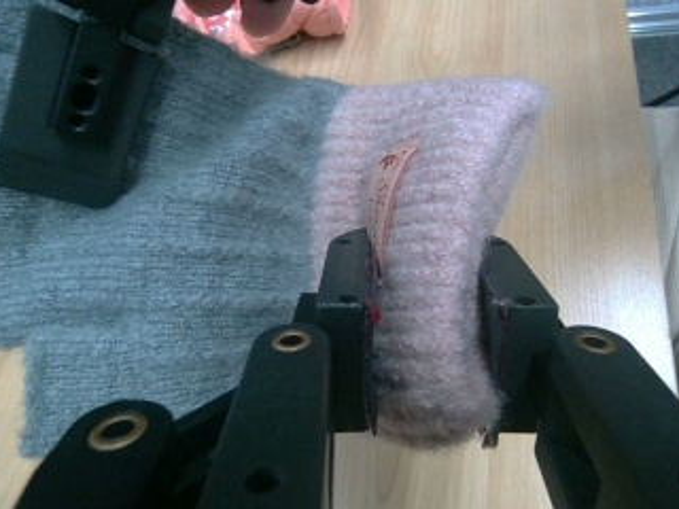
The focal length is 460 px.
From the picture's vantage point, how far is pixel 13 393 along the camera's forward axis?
305mm

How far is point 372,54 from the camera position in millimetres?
347

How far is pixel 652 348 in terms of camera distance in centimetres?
19.8

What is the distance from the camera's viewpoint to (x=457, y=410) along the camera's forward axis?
8.2cm

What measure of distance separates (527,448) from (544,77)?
22.5 centimetres

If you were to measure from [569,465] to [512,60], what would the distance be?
29.8cm

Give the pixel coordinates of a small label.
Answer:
[391,191]

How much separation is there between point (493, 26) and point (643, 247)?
0.638ft

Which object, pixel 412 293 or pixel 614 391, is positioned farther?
pixel 412 293

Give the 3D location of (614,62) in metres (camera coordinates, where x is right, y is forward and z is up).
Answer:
(0.172, 0.275, 0.121)

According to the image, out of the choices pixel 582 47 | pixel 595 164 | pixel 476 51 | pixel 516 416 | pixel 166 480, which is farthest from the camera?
pixel 476 51

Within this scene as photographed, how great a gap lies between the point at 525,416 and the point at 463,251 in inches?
1.29

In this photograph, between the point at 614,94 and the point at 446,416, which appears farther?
the point at 614,94

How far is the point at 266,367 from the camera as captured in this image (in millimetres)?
66

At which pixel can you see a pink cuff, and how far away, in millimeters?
[433,244], 94 millimeters

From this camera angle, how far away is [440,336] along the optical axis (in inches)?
3.38

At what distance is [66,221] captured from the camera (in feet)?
0.486

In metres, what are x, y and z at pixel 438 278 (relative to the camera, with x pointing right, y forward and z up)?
(0.020, 0.091, -0.005)

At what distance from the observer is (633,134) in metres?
0.249
